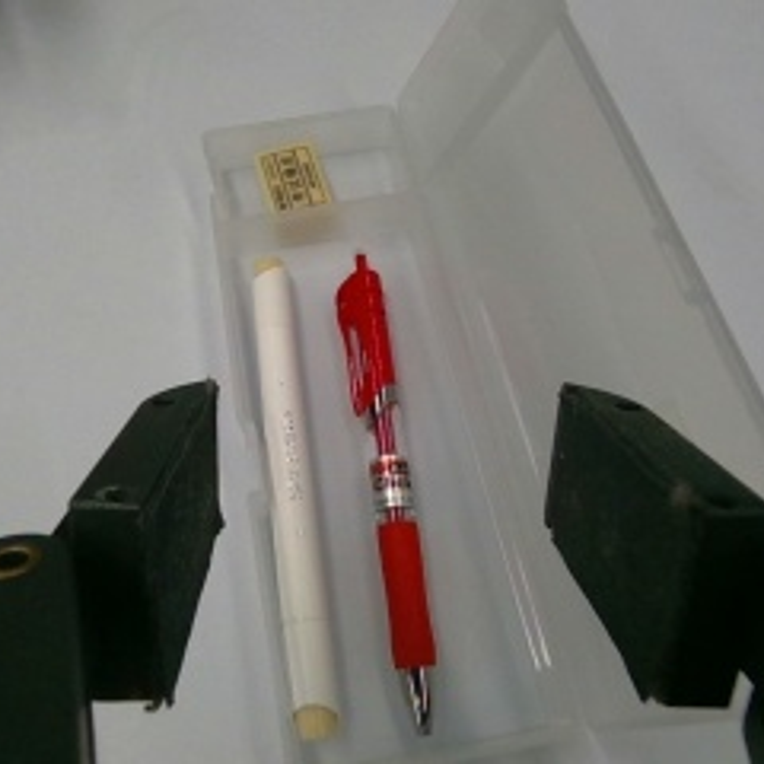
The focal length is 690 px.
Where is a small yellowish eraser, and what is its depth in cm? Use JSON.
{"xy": [288, 173], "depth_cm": 24.8}
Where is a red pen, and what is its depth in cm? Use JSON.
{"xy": [386, 491], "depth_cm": 19.8}
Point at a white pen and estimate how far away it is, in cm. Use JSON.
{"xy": [291, 479], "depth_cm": 20.6}
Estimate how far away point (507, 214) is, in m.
0.21
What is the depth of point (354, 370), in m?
0.22
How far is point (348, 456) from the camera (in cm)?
21.5
